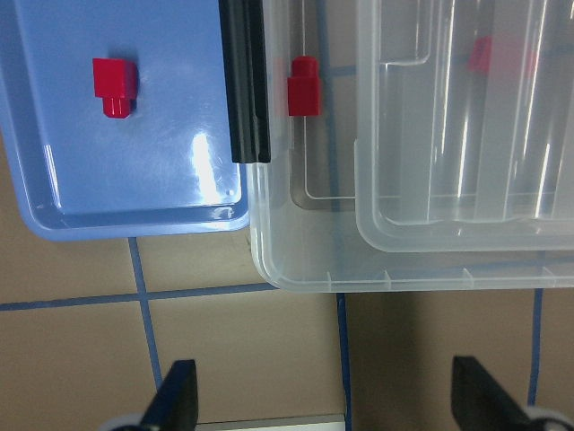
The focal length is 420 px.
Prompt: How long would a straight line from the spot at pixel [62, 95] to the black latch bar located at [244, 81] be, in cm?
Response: 28.0 centimetres.

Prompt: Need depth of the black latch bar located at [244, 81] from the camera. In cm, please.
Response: 26.4 centimetres.

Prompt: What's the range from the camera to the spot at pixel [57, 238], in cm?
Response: 45.2 centimetres.

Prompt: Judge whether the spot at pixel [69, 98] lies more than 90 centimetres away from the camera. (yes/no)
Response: No.

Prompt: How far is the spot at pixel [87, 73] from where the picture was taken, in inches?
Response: 17.2 inches.

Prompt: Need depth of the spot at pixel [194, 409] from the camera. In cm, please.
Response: 14.3 centimetres.

